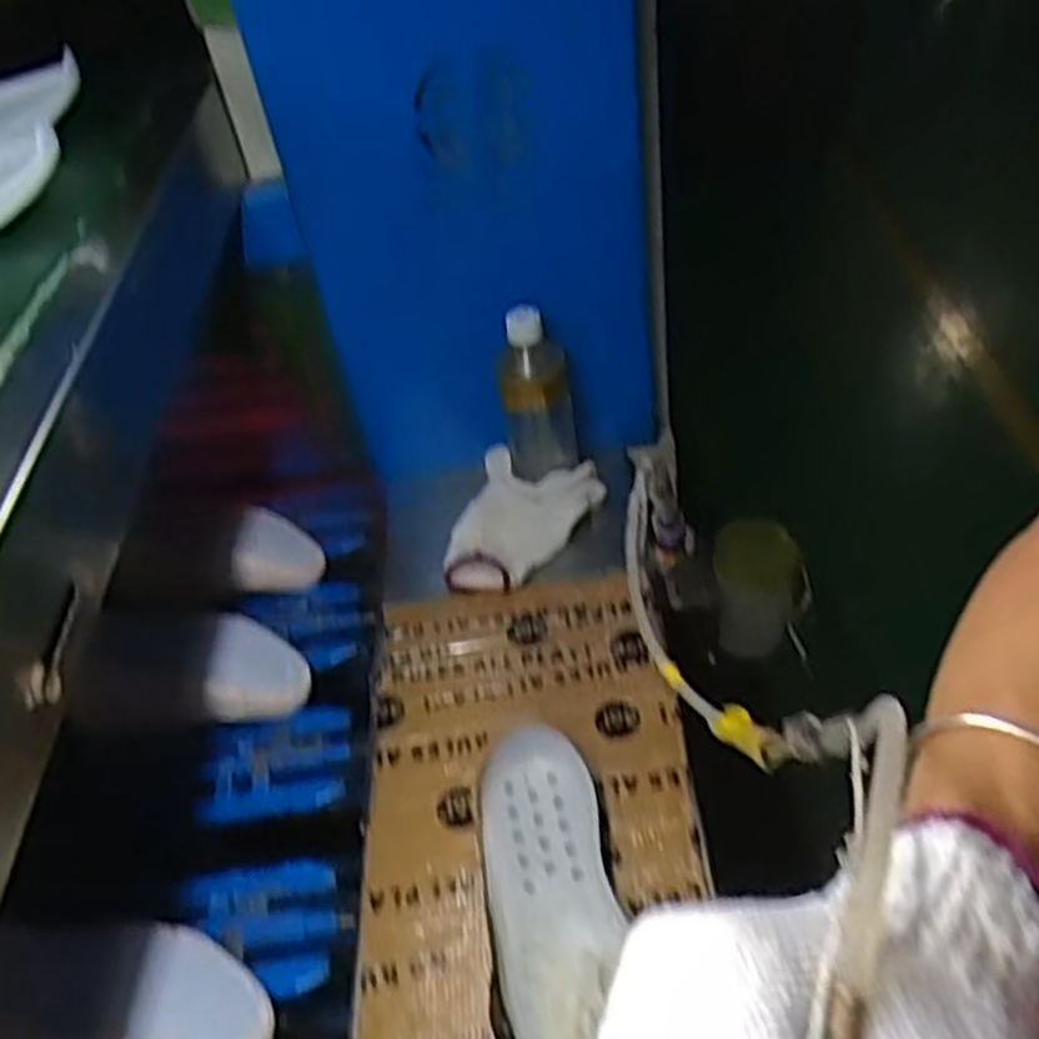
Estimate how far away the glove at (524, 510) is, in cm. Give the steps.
Opposite edges: (448, 586), (593, 463)
Physical size: about 16.4 cm
Apparent size = sqrt((593 - 448)^2 + (586 - 463)^2) = 190 px
Focal length: about 990 px
Depth = focal length * physical size / apparent size = 990 * 16.4 / 190 = 85.5 cm
